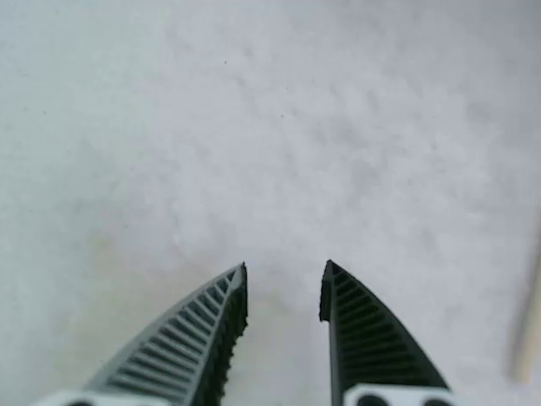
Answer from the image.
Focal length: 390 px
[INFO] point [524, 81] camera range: 5.7 in
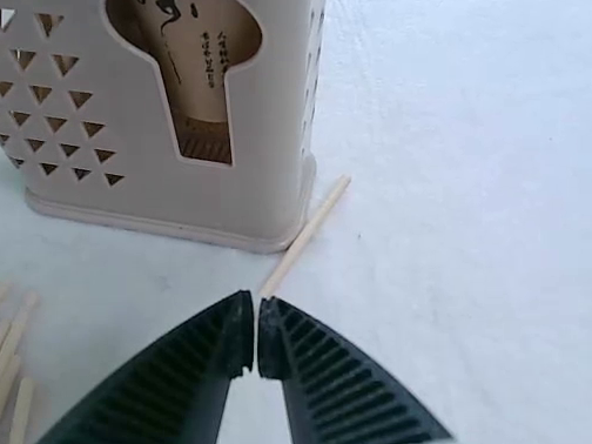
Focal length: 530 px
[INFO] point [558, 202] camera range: 10.8 in
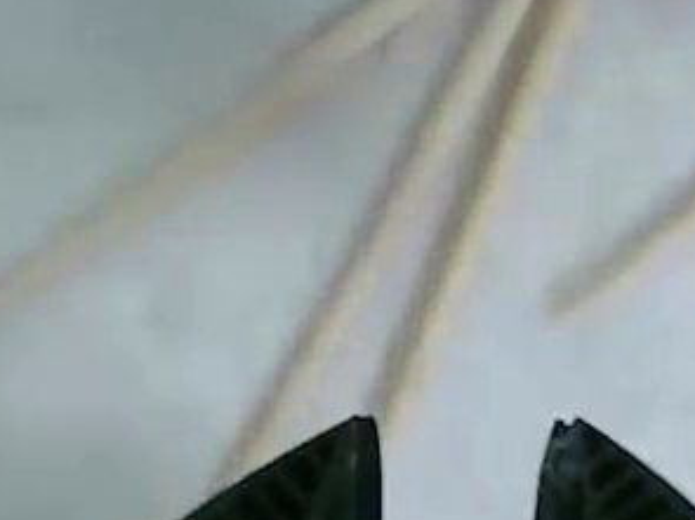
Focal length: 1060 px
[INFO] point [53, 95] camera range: 7.1 in
